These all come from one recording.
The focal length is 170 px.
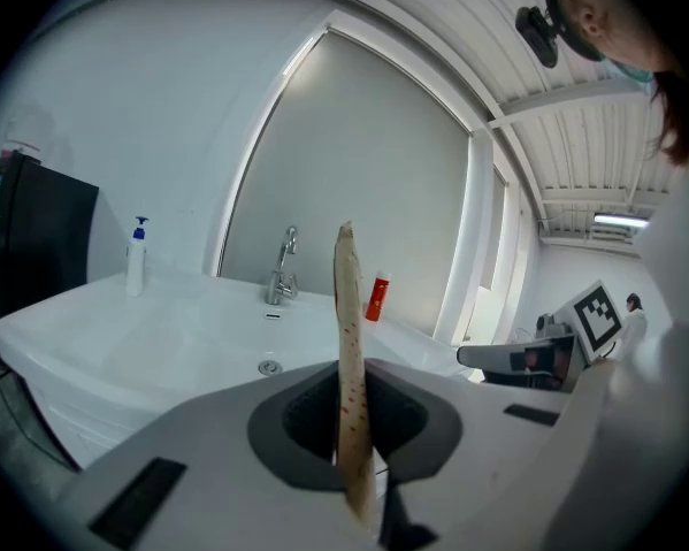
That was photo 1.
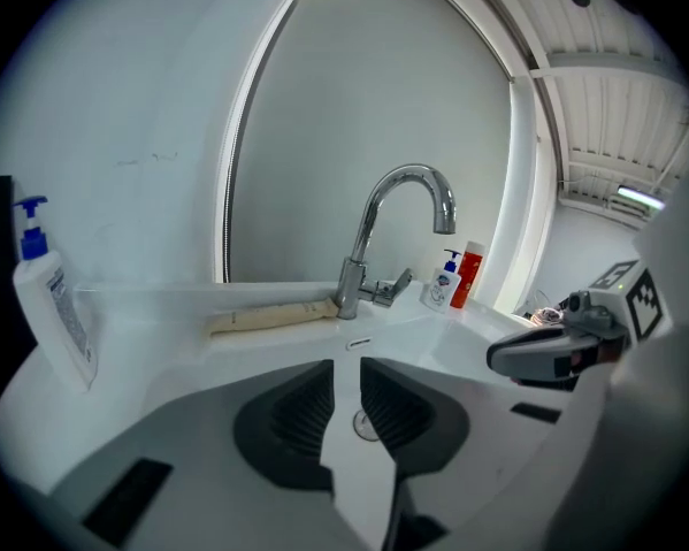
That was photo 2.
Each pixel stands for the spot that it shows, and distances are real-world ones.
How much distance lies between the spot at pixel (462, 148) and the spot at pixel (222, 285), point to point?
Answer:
1.005 m
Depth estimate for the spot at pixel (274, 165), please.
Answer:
0.338 m
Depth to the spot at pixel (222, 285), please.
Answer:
0.254 m
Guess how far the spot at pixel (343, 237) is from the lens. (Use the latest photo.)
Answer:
0.482 m
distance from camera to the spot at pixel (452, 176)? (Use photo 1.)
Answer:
1.185 m
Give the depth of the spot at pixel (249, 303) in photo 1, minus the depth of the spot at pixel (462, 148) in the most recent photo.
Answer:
-0.089 m
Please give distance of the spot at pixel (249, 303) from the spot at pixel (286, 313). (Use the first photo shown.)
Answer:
0.123 m
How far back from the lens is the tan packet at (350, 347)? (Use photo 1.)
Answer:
0.092 m
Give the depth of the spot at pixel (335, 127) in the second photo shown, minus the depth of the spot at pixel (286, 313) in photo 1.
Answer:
-0.174 m
